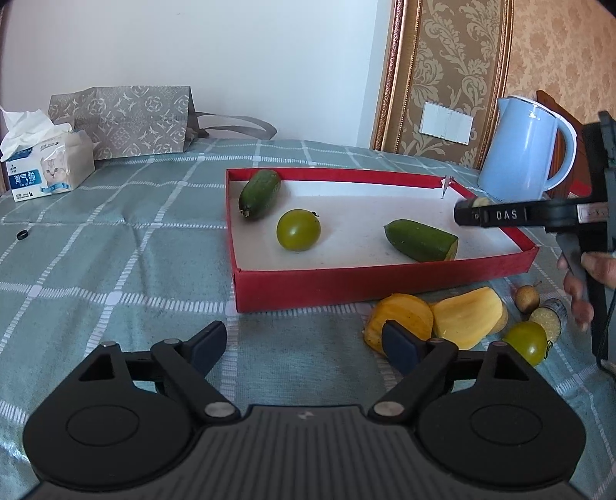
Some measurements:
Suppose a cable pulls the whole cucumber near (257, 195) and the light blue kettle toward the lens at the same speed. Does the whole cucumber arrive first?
yes
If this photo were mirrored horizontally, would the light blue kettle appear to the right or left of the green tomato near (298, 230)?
left
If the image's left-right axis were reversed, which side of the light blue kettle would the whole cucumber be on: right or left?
right
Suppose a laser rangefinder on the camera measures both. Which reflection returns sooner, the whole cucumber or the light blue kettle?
the whole cucumber
